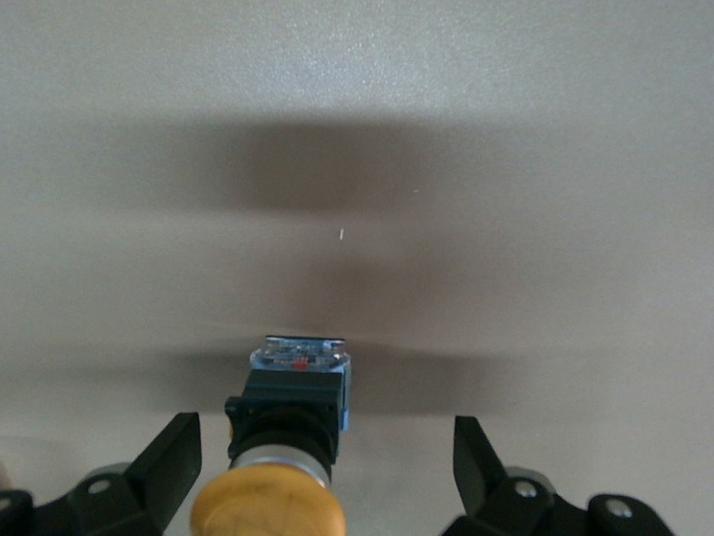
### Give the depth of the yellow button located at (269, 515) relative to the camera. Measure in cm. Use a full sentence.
From where the picture was taken, the yellow button located at (269, 515) is about 9.6 cm away.

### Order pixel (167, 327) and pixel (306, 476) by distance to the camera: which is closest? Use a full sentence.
Between pixel (167, 327) and pixel (306, 476), the lens is nearest to pixel (306, 476).

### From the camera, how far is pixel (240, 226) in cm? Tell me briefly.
Pixel (240, 226) has a depth from the camera of 15.7 cm.

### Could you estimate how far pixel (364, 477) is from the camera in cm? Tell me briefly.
The depth of pixel (364, 477) is 19.2 cm.

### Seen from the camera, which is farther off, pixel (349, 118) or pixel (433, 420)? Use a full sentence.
Comparing pixel (349, 118) with pixel (433, 420), the object at greater depth is pixel (433, 420).

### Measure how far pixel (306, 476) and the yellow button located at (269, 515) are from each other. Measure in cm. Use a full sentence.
In the real scene, pixel (306, 476) and the yellow button located at (269, 515) are separated by 1.1 cm, point to point.

